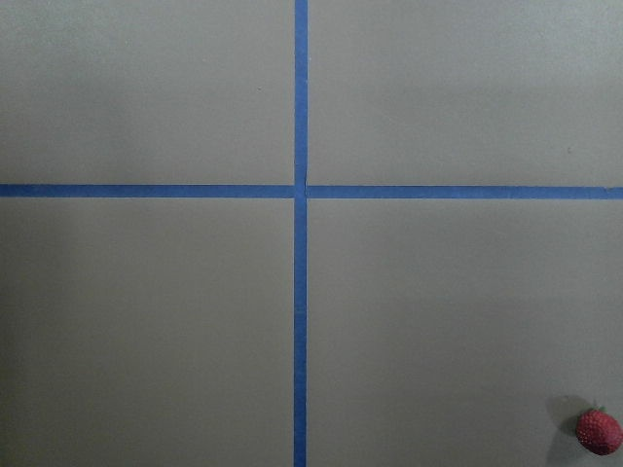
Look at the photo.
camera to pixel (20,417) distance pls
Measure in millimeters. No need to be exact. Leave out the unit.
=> 353
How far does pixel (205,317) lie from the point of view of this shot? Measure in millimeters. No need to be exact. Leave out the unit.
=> 349
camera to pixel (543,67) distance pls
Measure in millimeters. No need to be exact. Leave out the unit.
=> 341
